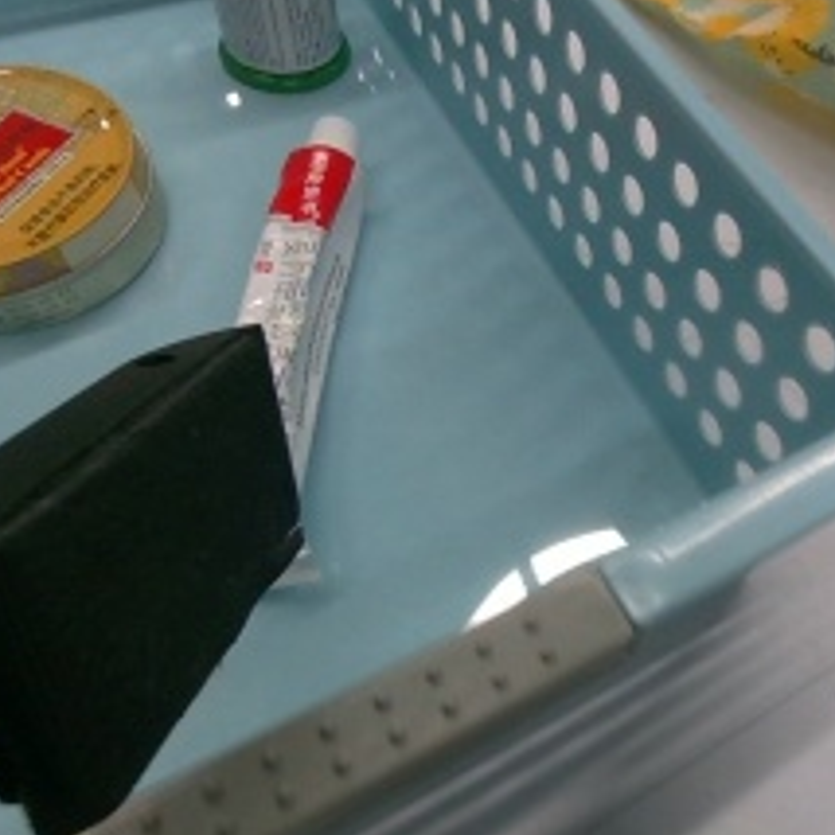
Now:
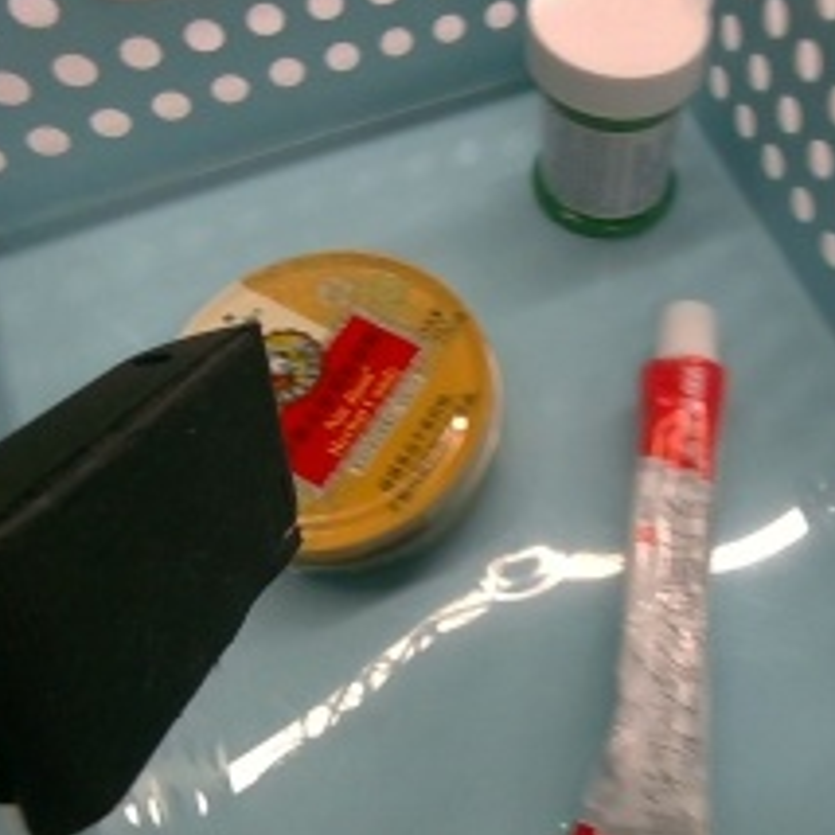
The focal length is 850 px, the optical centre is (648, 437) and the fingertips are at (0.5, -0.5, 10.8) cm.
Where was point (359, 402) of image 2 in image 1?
[10, 172]
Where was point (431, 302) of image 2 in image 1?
[87, 103]
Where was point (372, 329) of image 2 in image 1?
[29, 121]
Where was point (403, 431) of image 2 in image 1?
[47, 190]
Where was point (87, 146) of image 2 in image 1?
out of view
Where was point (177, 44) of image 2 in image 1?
out of view
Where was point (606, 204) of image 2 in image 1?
[274, 57]
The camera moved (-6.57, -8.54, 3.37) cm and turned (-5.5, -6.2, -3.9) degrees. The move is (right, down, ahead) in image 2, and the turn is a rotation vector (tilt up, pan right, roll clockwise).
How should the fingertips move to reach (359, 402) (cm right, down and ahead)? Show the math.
Match in image 1: (10, 172)
Lens distortion: small
Corrected for the turn = (10, 172) rotated by (5.5, 6.2, 3.9) degrees = (145, 63)
Parallax in y = 63 − 402 = -339 px
Pixels from centre = 63 − 437 = -374 px
Depth = (focal length × move down − pixels from centre × move ahead) / parallax = (850 × (-8.54) − (-374) × 3.37) / (-339) = (-7259 − (-1260.38)) / (-339) = -5998.62 / (-339) = 17.7 cm
Right of the camera = (x − centre x) × depth / focal length = (359 − 648) × 17.7 / 850 = -6.0 cm
Down from the camera = (y − centre y) × depth / focal length = (402 − 437) × 17.7 / 850 = -0.7 cm
Offset = (right, down, depth) − fingertips = (-6.0, -0.7, 17.7) − (0.5, -0.5, 10.8) = (-6.5, -0.2, 6.9) cm
Between the fingers? no
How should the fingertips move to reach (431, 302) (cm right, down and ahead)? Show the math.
Match in image 1: (87, 103)
Lens distortion: small
Corrected for the turn = (87, 103) rotated by (5.5, 6.2, 3.9) degrees = (215, -5)
Parallax in y = -5 − 302 = -307 px
Pixels from centre = -5 − 437 = -442 px
Depth = (focal length × move down − pixels from centre × move ahead) / parallax = (850 × (-8.54) − (-442) × 3.37) / (-307) = (-7259 − (-1489.54)) / (-307) = -5769.46 / (-307) = 18.8 cm
Right of the camera = (x − centre x) × depth / focal length = (431 − 648) × 18.8 / 850 = -4.8 cm
Down from the camera = (y − centre y) × depth / focal length = (302 − 437) × 18.8 / 850 = -3.0 cm
Offset = (right, down, depth) − fingertips = (-4.8, -3.0, 18.8) − (0.5, -0.5, 10.8) = (-5.3, -2.5, 8.0) cm
Between the fingers? no
